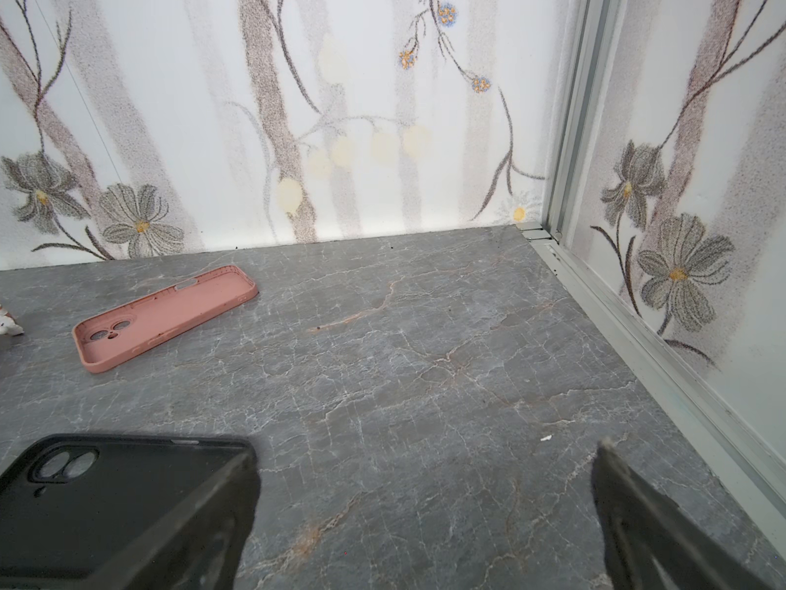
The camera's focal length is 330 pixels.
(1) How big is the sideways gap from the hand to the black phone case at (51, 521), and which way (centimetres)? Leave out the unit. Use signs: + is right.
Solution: -21.2
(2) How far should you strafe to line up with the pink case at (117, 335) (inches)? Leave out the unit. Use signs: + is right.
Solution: -11.3
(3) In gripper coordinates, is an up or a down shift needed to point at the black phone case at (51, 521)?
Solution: down
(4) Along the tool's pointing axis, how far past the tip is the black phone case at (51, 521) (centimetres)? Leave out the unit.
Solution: 5.5
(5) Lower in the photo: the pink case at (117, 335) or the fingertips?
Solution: the fingertips
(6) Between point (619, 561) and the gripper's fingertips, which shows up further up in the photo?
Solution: the gripper's fingertips
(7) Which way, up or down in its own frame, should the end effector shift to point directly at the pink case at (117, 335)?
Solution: down
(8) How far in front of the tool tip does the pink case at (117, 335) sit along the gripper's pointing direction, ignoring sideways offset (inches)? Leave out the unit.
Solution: 7.9
